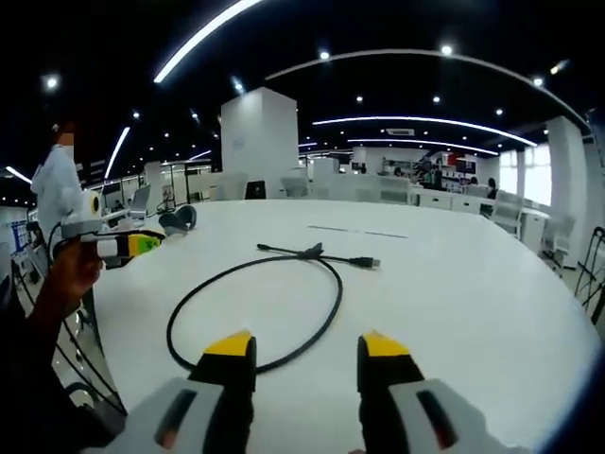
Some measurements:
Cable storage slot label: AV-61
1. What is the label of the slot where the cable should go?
The cable should go in the slot labelled AV-61.
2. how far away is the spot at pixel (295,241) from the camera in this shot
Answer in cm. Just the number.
47.4
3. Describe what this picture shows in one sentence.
A wide-angle view from a gripper with yellow-marked fingers shows a black cable lying in a loop on a white table in a large office with a dark ceiling and bright strip lights.
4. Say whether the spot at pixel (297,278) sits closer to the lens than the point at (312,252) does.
Yes.
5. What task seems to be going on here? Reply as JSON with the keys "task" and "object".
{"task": "handling a cable on a table with a gripper", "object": "black cable"}
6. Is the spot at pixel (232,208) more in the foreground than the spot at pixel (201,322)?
No.
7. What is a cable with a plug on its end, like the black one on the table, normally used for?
It is normally used to connect electronic devices so they can share power or data.
